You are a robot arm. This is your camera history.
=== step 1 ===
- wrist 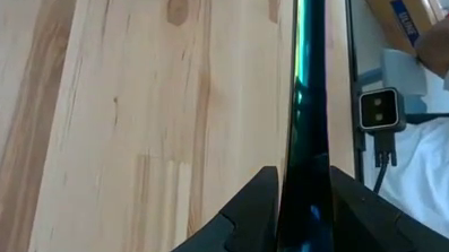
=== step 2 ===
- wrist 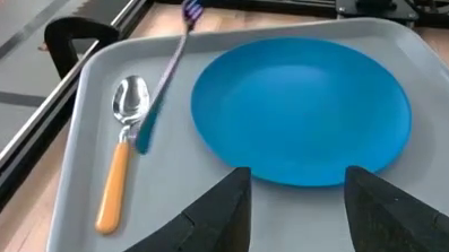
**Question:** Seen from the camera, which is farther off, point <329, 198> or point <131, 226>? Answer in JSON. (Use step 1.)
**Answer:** {"value": "point <131, 226>"}

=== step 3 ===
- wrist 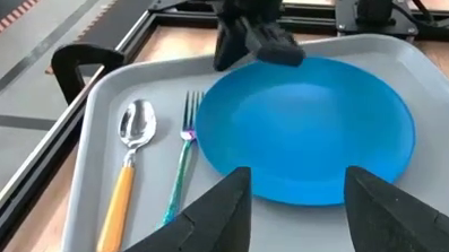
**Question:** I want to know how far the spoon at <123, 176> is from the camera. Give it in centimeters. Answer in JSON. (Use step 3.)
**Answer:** {"value_cm": 39.0}

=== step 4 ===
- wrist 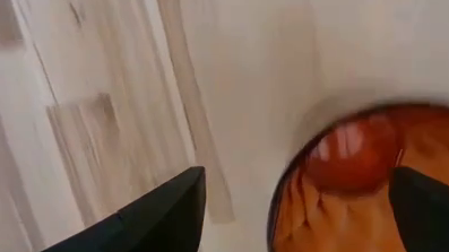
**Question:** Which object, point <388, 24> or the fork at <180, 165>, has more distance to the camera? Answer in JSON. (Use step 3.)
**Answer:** {"value": "point <388, 24>"}

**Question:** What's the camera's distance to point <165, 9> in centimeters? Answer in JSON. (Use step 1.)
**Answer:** {"value_cm": 25.6}

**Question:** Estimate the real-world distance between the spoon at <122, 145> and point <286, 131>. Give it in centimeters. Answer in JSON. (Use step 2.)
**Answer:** {"value_cm": 17.5}

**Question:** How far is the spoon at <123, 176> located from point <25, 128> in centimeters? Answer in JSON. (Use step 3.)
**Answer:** {"value_cm": 163.8}

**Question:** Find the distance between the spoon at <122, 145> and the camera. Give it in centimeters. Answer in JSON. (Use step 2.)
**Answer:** {"value_cm": 39.6}

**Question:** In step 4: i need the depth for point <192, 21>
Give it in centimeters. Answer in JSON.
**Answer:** {"value_cm": 22.7}

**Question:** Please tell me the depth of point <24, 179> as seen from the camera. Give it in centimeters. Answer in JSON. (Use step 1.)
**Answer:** {"value_cm": 18.0}

